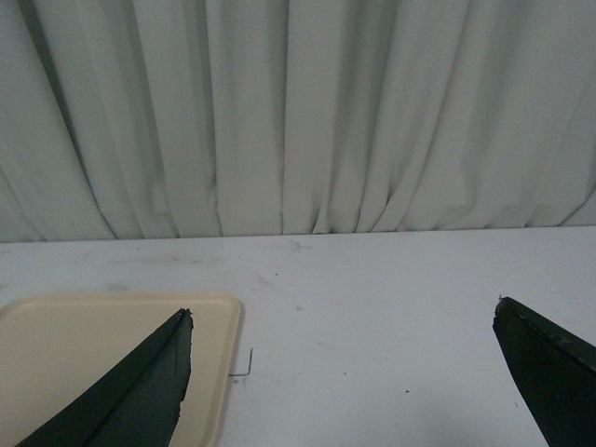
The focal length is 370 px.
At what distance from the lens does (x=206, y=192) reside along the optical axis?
0.547 meters

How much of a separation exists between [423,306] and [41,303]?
49.9 centimetres

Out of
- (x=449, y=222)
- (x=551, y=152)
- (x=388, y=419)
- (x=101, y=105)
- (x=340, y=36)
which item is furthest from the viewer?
(x=449, y=222)

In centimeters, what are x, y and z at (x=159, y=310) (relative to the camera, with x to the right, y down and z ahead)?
(-17.6, 10.5, 46.9)

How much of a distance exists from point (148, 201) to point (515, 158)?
54.5 cm

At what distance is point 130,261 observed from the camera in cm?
56.0

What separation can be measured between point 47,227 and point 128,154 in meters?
0.217

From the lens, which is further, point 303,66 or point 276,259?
point 276,259

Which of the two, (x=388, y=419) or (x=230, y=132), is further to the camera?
(x=230, y=132)

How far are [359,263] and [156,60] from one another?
1.240 ft

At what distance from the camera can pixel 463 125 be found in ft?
1.677

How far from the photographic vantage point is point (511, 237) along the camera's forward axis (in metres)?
0.612

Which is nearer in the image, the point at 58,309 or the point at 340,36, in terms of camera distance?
the point at 340,36

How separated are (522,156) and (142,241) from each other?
0.601 meters

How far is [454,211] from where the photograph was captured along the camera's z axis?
598 millimetres

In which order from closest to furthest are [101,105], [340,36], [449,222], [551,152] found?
[340,36] → [101,105] → [551,152] → [449,222]

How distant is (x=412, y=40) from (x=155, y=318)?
45.4 cm

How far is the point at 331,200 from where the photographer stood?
569 mm

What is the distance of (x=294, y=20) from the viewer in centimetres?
41.6

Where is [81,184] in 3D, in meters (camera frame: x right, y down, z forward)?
(-0.315, -0.063, 0.535)

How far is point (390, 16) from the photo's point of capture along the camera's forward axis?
1.434ft

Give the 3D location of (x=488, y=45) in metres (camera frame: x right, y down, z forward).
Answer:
(0.236, -0.227, 0.456)

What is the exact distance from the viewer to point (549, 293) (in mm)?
491
